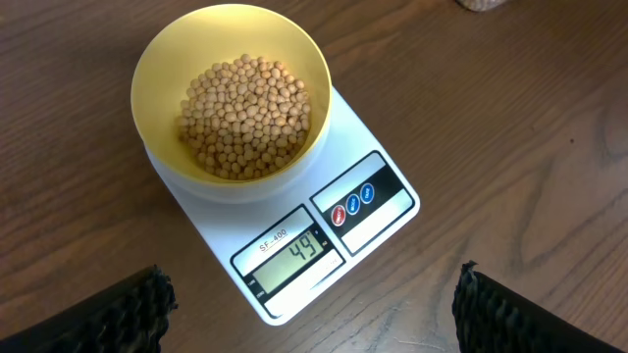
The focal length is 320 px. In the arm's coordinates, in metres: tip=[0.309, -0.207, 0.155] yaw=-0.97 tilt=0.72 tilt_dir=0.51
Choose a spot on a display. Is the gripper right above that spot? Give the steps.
Display: at (293, 257)
Where the gripper would land: (299, 273)
Offset right in the image ≈ -0.004 m
Offset up in the image ≈ 0.011 m
Image right, in the arm's axes = (cos(yaw), sin(yaw)) = (cos(-0.97), sin(-0.97)) = (0.565, -0.825)
Image up, in the arm's axes = (-sin(yaw), cos(yaw)) = (0.825, 0.565)
Move = offset right × image right + offset up × image up = -0.004 × (0.565, -0.825) + 0.011 × (0.825, 0.565) = (0.007, 0.010) m
New position = tip + move = (0.309, -0.207) + (0.007, 0.010) = (0.316, -0.197) m
Length of the move = √(0.007² + 0.010²) = 0.012 m
Lined up (within 0.02 m)? 0.012 < 0.02, so yes
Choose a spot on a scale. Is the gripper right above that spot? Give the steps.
Scale: at (382, 230)
Where the gripper would land: (299, 273)
Offset right in the image ≈ 0.064 m
Offset up in the image ≈ 0.033 m
Image right, in the arm's axes = (cos(yaw), sin(yaw)) = (cos(-0.97), sin(-0.97)) = (0.565, -0.825)
Image up, in the arm's axes = (-sin(yaw), cos(yaw)) = (0.825, 0.565)
Move = offset right × image right + offset up × image up = 0.064 × (0.565, -0.825) + 0.033 × (0.825, 0.565) = (0.063, -0.034) m
New position = tip + move = (0.309, -0.207) + (0.063, -0.034) = (0.372, -0.241) m
Length of the move = √(0.063² + (-0.034)²) = 0.072 m
Lined up (within 0.02 m)? 0.072 ≥ 0.02, so no
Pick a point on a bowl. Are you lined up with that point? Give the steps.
Bowl: at (156, 59)
Where the gripper would land: (299, 273)
Offset right in the image ≈ -0.094 m
Offset up in the image ≈ 0.129 m
Image right, in the arm's axes = (cos(yaw), sin(yaw)) = (cos(-0.97), sin(-0.97)) = (0.565, -0.825)
Image up, in the arm's axes = (-sin(yaw), cos(yaw)) = (0.825, 0.565)
Move = offset right × image right + offset up × image up = -0.094 × (0.565, -0.825) + 0.129 × (0.825, 0.565) = (0.053, 0.150) m
New position = tip + move = (0.309, -0.207) + (0.053, 0.150) = (0.362, -0.057) m
Length of the move = √(0.053² + 0.150²) = 0.159 m
Lined up (within 0.02 m)? 0.159 ≥ 0.02, so no
